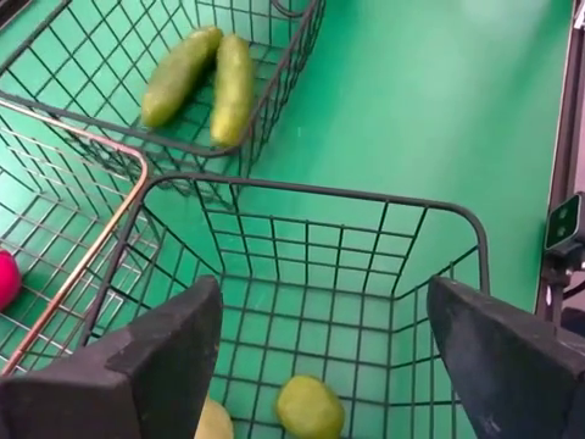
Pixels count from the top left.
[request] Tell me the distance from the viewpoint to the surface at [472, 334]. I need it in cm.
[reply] 8.4 cm, roughly.
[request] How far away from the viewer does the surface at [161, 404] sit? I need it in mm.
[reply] Close to 67 mm.
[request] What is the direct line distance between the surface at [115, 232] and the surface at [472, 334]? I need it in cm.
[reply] Close to 36.9 cm.
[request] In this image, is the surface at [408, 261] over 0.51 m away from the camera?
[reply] nope
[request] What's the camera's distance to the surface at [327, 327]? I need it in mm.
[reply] Estimated at 337 mm.
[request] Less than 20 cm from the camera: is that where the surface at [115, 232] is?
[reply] nope
